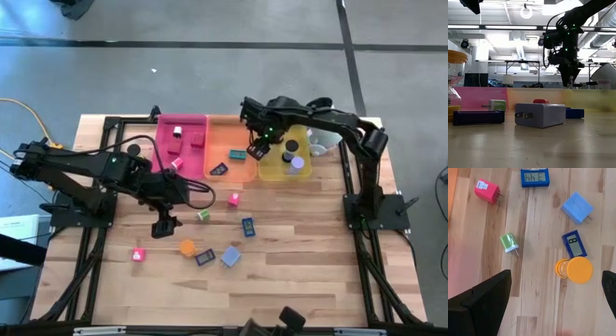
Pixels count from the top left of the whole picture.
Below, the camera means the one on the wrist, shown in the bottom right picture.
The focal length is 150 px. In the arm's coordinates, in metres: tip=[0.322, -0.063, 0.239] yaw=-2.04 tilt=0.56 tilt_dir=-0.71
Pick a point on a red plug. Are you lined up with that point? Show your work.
Red plug: at (487, 191)
Going straight down, the gripper lands at: (532, 282)
Gap right in the image ≈ -0.096 m
Gap up in the image ≈ 0.177 m
Image right, in the arm's axes = (cos(yaw), sin(yaw)) = (cos(-2.04), sin(-2.04)) = (-0.452, -0.892)
Image up, in the arm's axes = (-sin(yaw), cos(yaw)) = (0.892, -0.452)
Move = gap right × image right + gap up × image up = -0.096 × (-0.452, -0.892) + 0.177 × (0.892, -0.452) = (0.201, 0.006) m
Goal = tip + move = (0.322, -0.063) + (0.201, 0.006) = (0.523, -0.057) m
Distance to move = √(0.201² + 0.006²) = 0.201 m
Lined up (within 0.02 m)? 0.201 ≥ 0.02, so no
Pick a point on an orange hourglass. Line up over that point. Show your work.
Orange hourglass: at (574, 269)
Going straight down, the gripper lands at: (532, 282)
Gap right in the image ≈ 0.060 m
Gap up in the image ≈ 0.019 m
Image right, in the arm's axes = (cos(yaw), sin(yaw)) = (cos(-2.04), sin(-2.04)) = (-0.452, -0.892)
Image up, in the arm's axes = (-sin(yaw), cos(yaw)) = (0.892, -0.452)
Move = gap right × image right + gap up × image up = 0.060 × (-0.452, -0.892) + 0.019 × (0.892, -0.452) = (-0.010, -0.062) m
Goal = tip + move = (0.322, -0.063) + (-0.010, -0.062) = (0.312, -0.125) m
Distance to move = √((-0.010)² + (-0.062)²) = 0.063 m
Lined up before the move (within 0.02 m)? 0.063 ≥ 0.02, so no
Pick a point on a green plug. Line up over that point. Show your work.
Green plug: at (507, 242)
Going straight down, the gripper lands at: (532, 282)
Gap right in the image ≈ -0.054 m
Gap up in the image ≈ 0.077 m
Image right, in the arm's axes = (cos(yaw), sin(yaw)) = (cos(-2.04), sin(-2.04)) = (-0.452, -0.892)
Image up, in the arm's axes = (-sin(yaw), cos(yaw)) = (0.892, -0.452)
Move = gap right × image right + gap up × image up = -0.054 × (-0.452, -0.892) + 0.077 × (0.892, -0.452) = (0.093, 0.013) m
Goal = tip + move = (0.322, -0.063) + (0.093, 0.013) = (0.415, -0.050) m
Distance to move = √(0.093² + 0.013²) = 0.094 m
Lined up before the move (within 0.02 m)? 0.094 ≥ 0.02, so no
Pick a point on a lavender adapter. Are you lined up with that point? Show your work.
Lavender adapter: at (577, 207)
Going straight down, the gripper lands at: (532, 282)
Gap right in the image ≈ 0.092 m
Gap up in the image ≈ 0.157 m
Image right, in the arm's axes = (cos(yaw), sin(yaw)) = (cos(-2.04), sin(-2.04)) = (-0.452, -0.892)
Image up, in the arm's axes = (-sin(yaw), cos(yaw)) = (0.892, -0.452)
Move = gap right × image right + gap up × image up = 0.092 × (-0.452, -0.892) + 0.157 × (0.892, -0.452) = (0.098, -0.153) m
Goal = tip + move = (0.322, -0.063) + (0.098, -0.153) = (0.420, -0.216) m
Distance to move = √(0.098² + (-0.153)²) = 0.182 m
Lined up (within 0.02 m)? 0.182 ≥ 0.02, so no
